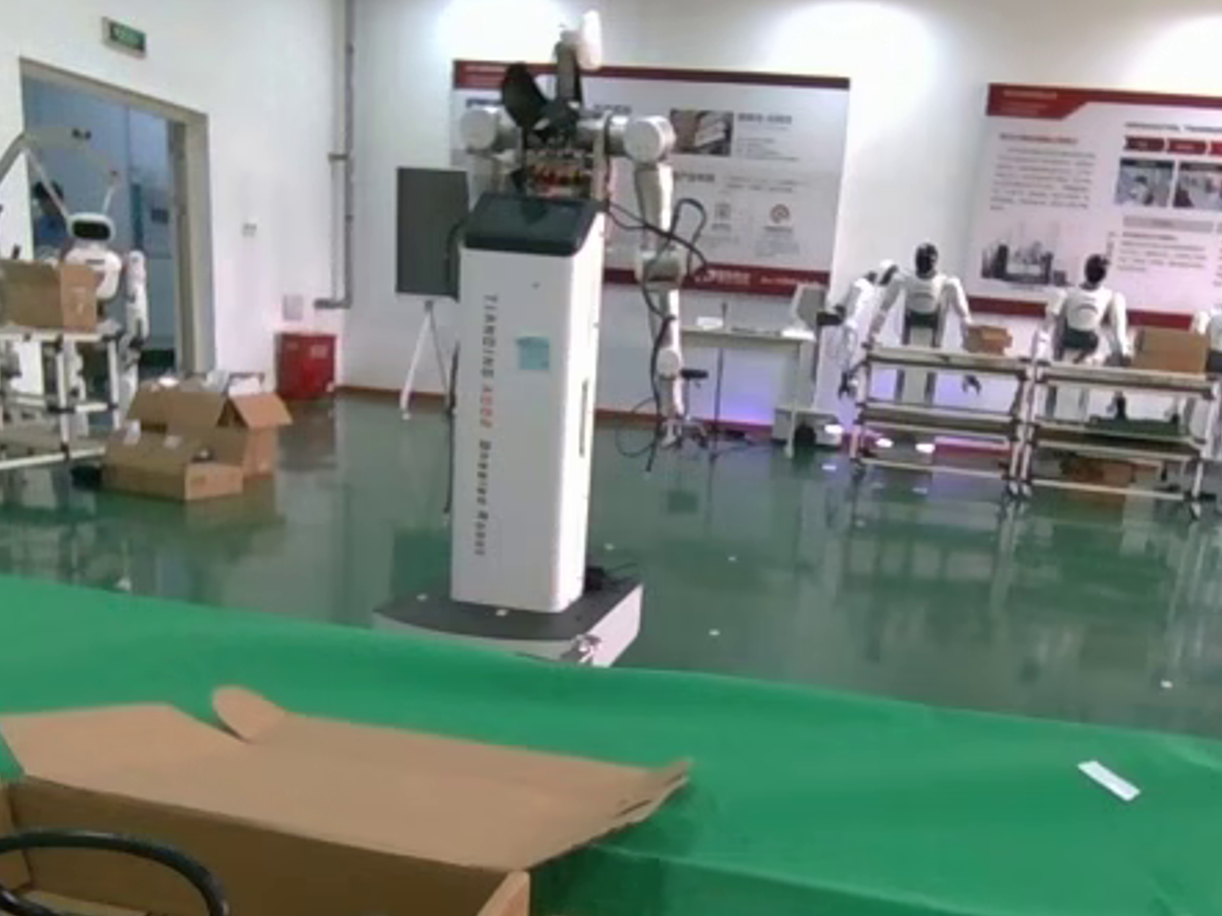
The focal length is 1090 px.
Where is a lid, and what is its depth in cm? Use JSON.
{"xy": [412, 793], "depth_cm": 58.2}
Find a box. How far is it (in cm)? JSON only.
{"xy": [51, 296], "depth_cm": 429.8}
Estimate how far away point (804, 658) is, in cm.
321.4
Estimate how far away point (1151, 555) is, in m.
4.720
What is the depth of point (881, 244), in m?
6.235
